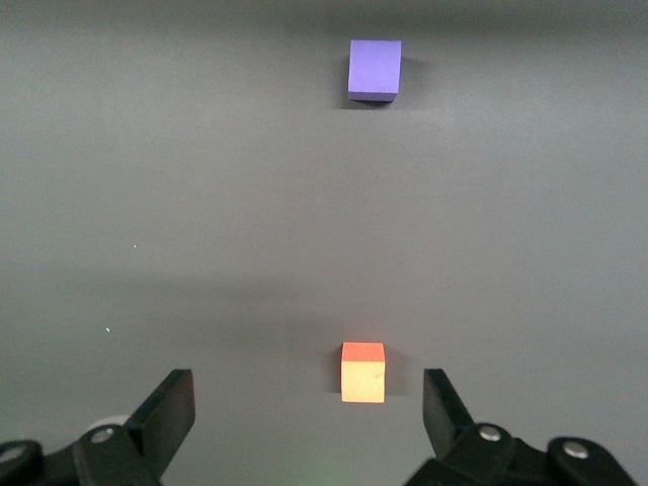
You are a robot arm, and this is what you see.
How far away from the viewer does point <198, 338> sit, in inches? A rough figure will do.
24 inches.

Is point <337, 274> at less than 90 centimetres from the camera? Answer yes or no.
Yes.

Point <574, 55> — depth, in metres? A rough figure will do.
0.50 metres.

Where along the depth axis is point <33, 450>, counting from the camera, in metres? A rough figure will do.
0.10 metres.

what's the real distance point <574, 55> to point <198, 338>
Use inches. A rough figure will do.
26 inches.

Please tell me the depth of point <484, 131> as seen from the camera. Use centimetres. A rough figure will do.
53 centimetres.

